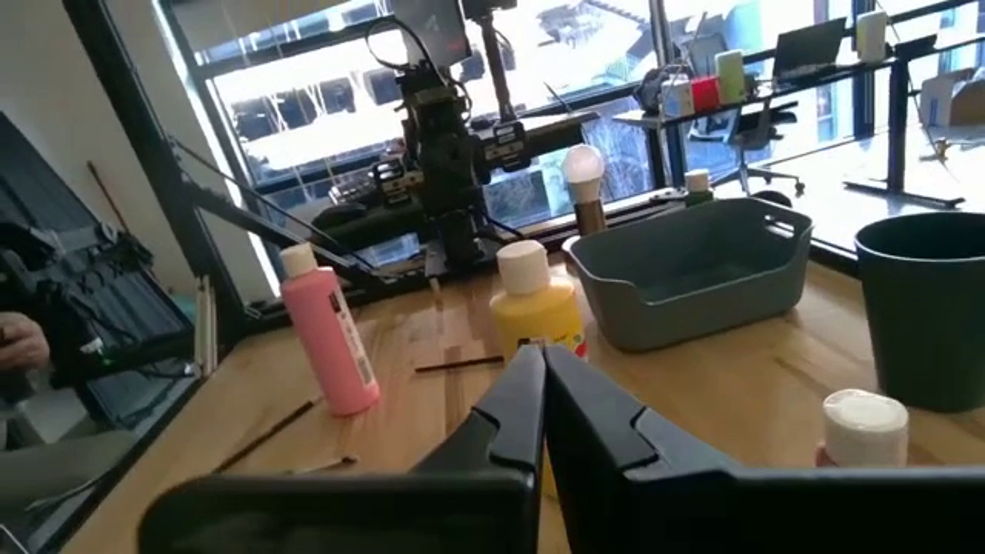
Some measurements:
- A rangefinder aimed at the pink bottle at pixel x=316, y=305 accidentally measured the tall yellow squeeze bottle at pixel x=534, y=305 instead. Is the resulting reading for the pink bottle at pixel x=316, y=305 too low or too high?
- Too low
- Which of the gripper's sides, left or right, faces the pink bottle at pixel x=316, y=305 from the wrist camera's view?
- Left
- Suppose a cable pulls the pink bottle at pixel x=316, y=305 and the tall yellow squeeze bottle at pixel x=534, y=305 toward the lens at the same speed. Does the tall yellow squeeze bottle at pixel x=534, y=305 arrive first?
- Yes
